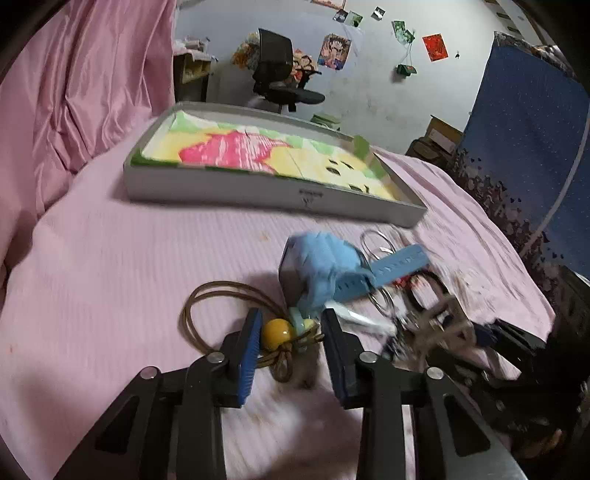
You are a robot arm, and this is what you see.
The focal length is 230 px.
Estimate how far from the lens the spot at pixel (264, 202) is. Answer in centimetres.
Looks like 19.4 cm.

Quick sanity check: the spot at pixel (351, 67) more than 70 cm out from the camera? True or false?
true

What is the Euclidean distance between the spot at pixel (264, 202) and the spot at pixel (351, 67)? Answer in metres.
About 2.240 m, straight-line.

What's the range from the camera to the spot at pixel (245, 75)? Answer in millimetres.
Maybe 1453 mm.

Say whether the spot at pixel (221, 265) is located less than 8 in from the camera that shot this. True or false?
true

